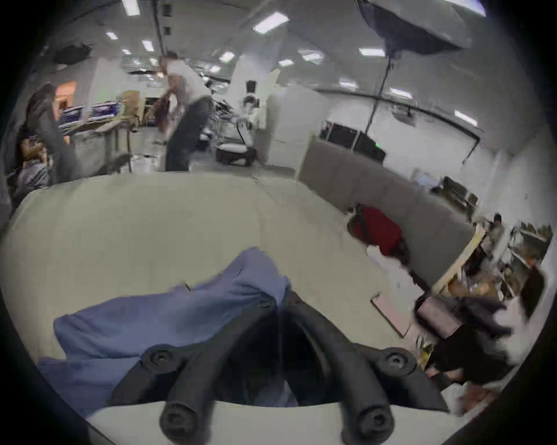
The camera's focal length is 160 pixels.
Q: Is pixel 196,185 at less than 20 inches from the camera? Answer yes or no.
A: No.
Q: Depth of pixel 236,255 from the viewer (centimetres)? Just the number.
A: 42.9
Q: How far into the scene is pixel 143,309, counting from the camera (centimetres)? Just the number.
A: 18.3
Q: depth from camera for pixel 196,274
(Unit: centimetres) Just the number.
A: 33.8
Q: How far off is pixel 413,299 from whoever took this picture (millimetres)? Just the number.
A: 437
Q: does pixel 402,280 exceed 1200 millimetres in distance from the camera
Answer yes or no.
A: No.
